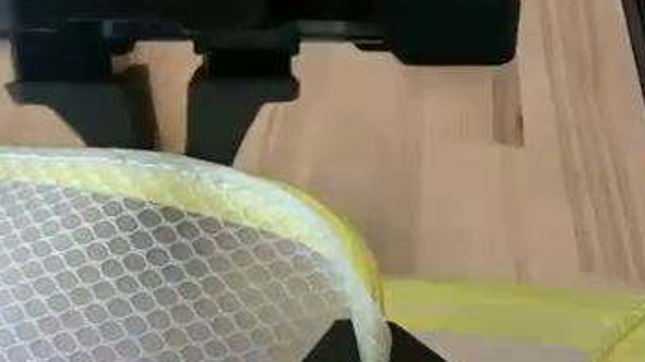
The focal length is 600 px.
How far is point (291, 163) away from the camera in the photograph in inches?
10.00

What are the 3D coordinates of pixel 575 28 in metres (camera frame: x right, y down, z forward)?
(0.133, -0.079, 0.326)

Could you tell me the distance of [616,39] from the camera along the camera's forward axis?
1.060 ft

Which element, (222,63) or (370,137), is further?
(370,137)

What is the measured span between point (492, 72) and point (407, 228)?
105 millimetres

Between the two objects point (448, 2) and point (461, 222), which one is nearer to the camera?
point (448, 2)

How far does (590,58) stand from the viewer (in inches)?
12.30

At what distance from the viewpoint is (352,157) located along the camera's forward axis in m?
0.259

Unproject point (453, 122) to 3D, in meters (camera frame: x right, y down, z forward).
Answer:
(0.059, -0.026, 0.277)

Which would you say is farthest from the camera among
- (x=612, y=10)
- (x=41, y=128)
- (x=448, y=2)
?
(x=612, y=10)

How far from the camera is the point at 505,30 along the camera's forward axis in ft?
0.506

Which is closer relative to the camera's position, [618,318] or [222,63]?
[222,63]

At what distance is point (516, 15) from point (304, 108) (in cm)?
13.1

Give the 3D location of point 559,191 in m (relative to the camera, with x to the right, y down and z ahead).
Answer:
(0.101, 0.005, 0.258)

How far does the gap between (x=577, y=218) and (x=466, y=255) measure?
5.4 centimetres

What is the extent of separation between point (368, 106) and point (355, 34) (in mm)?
118

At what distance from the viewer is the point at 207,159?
0.174 metres

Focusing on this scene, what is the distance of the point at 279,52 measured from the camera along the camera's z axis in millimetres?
159

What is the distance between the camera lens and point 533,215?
24.9 centimetres

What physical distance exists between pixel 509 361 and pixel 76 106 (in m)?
0.163

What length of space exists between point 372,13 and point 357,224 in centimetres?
9.9

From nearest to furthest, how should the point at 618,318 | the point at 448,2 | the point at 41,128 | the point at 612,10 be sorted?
the point at 448,2 → the point at 618,318 → the point at 41,128 → the point at 612,10

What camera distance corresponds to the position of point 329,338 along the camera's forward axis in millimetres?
93
